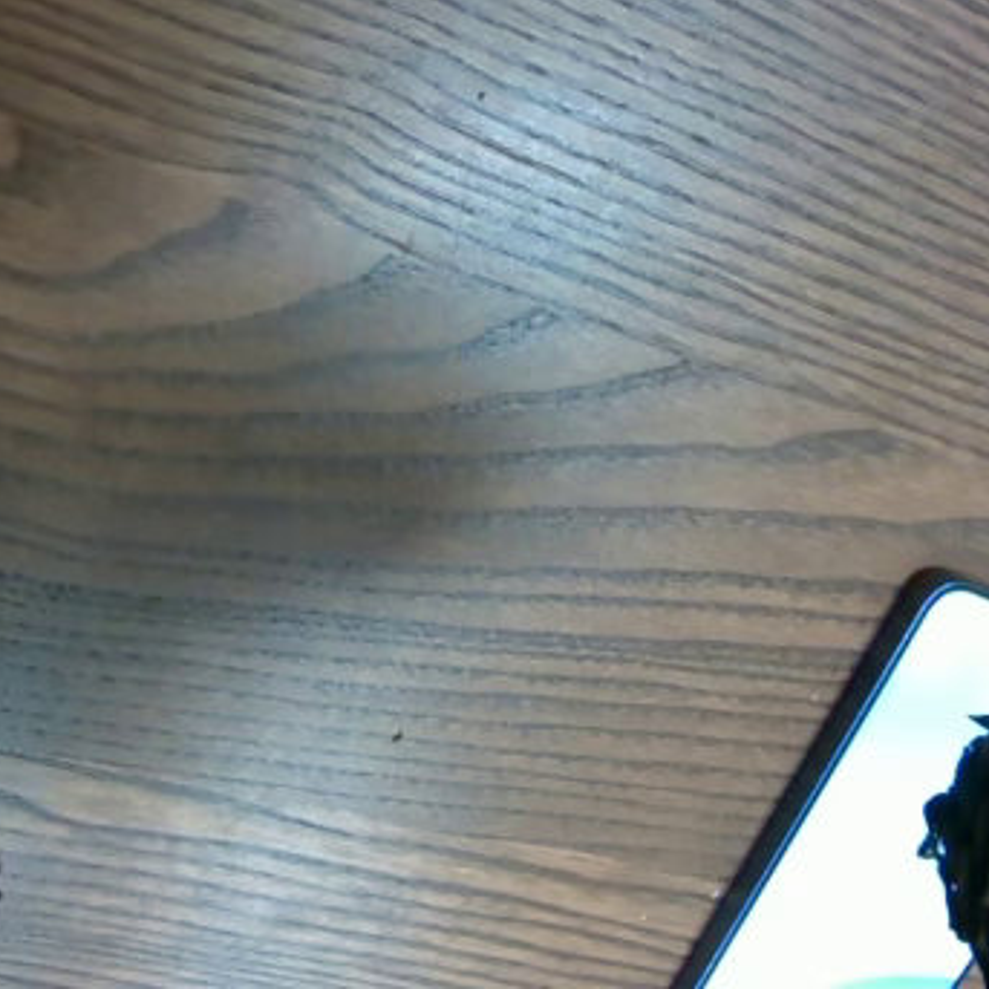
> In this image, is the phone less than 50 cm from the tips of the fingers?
yes
